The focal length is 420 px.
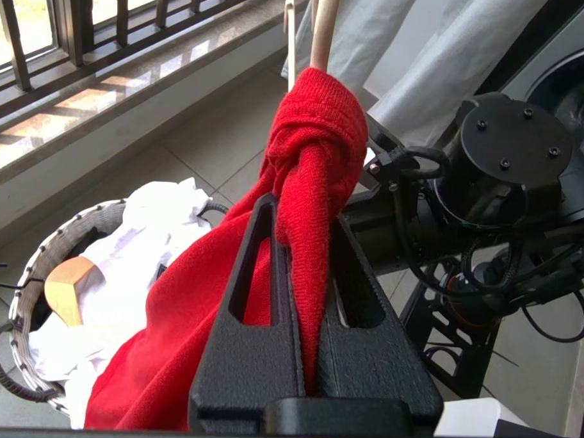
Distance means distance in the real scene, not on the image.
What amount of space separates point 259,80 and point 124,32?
0.699 meters

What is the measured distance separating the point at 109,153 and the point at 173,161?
21.6 cm

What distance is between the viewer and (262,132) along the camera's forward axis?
1.436m

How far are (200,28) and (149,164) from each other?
419 millimetres

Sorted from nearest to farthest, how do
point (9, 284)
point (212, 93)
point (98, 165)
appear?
point (9, 284) < point (98, 165) < point (212, 93)

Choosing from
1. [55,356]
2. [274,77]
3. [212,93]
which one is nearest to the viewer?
[55,356]

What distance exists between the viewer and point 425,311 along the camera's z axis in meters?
0.691

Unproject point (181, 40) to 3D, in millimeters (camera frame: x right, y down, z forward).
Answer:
(-306, -496, 1129)

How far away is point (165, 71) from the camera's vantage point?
1.051 metres

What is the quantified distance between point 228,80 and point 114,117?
52.6 cm

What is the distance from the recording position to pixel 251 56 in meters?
1.422

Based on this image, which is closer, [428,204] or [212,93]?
[428,204]

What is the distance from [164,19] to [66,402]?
894mm

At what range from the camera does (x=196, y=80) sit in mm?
1206

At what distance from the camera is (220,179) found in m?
1.275

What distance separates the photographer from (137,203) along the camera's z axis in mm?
734

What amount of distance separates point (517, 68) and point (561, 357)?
94.0cm

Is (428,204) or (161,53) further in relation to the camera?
(161,53)

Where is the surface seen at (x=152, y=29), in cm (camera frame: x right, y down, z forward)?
(-35.4, -48.0, 102.2)

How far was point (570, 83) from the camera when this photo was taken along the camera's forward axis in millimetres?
1318

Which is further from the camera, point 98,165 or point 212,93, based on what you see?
point 212,93

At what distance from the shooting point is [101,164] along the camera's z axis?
1073 millimetres

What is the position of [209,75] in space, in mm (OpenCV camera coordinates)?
(-255, -438, 1256)
